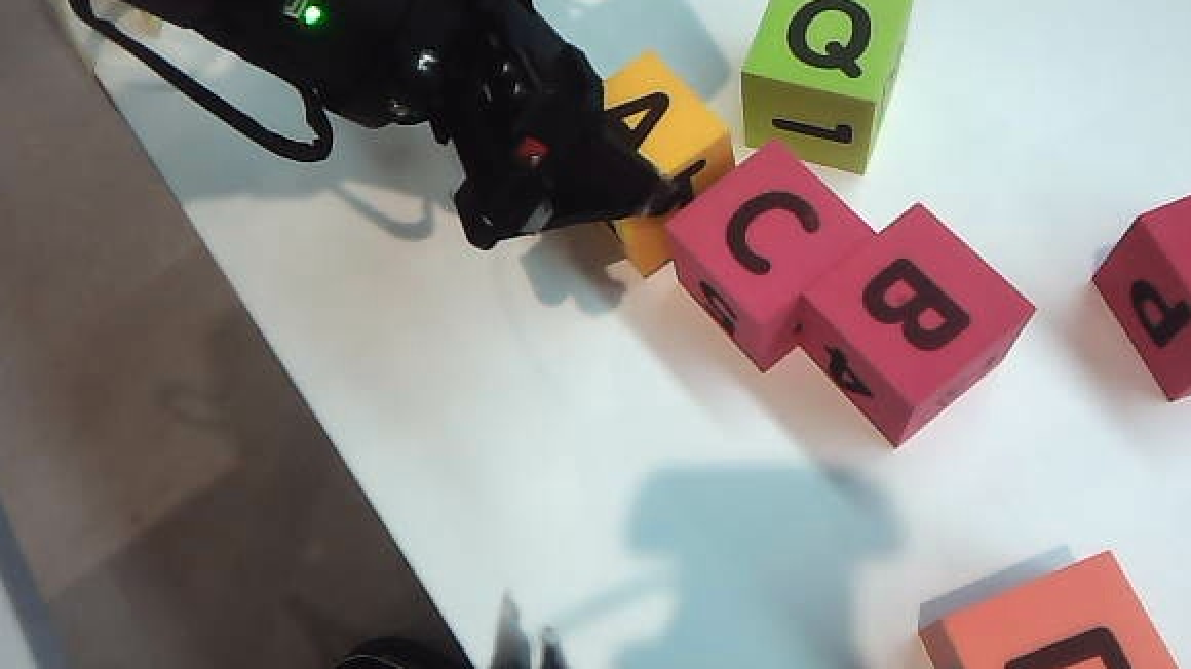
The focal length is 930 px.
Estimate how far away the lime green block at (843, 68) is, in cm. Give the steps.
Physical span ≈ 5.1 cm
Edge pixels: (753, 46), (892, 81)
Span in pixels = sqrt((892 - 753)^2 + (81 - 46)^2) = 143 px
Depth = focal length * physical span / span in pixels = 930 * 5.1 / 143 = 33.2 cm
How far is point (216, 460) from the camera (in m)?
1.198
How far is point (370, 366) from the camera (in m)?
0.376
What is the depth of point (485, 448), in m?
0.354
